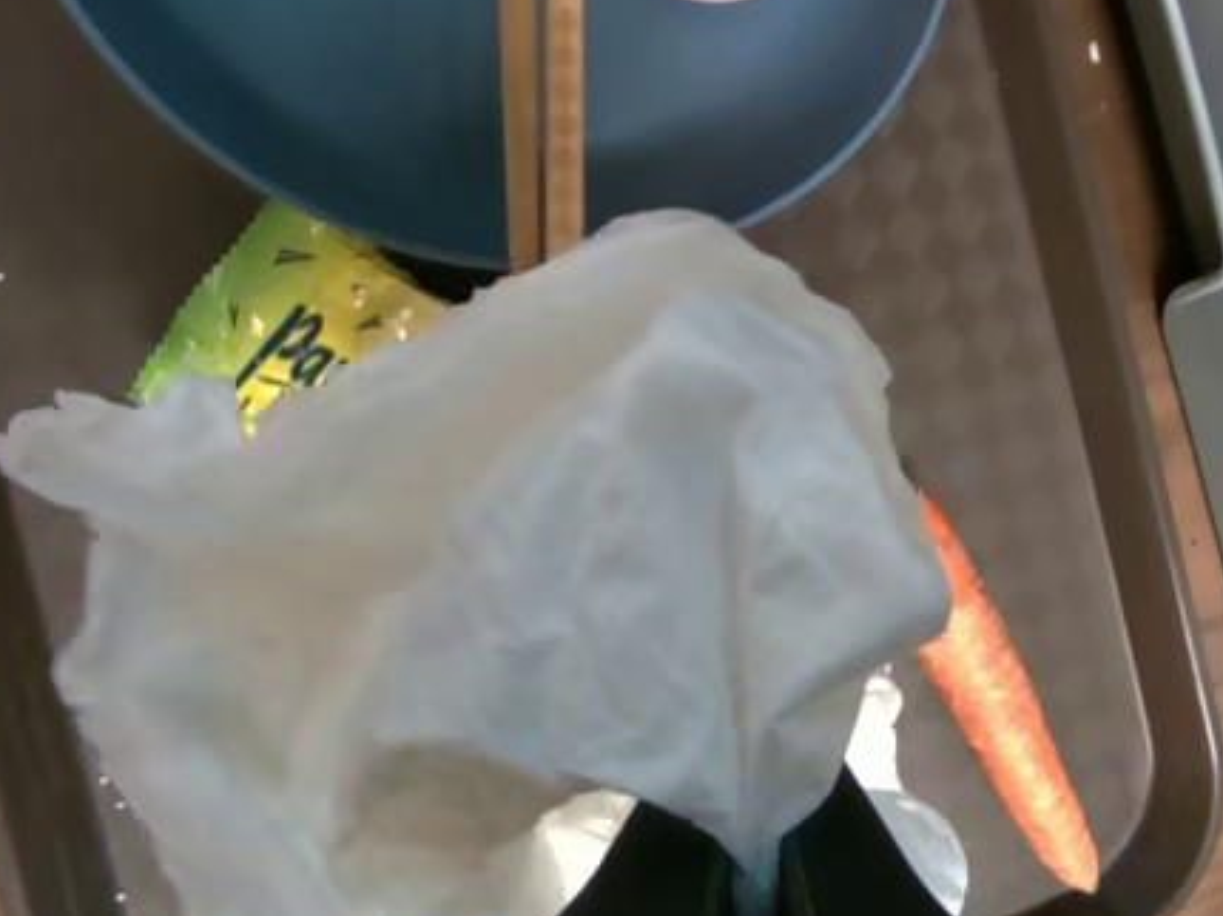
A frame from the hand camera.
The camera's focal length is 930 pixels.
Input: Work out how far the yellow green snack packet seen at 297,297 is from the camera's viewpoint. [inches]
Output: The estimated depth of the yellow green snack packet seen at 297,297 from the camera is 8.2 inches.
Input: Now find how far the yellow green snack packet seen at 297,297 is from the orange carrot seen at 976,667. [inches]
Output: The real-world distance between the orange carrot seen at 976,667 and the yellow green snack packet seen at 297,297 is approximately 7.4 inches.
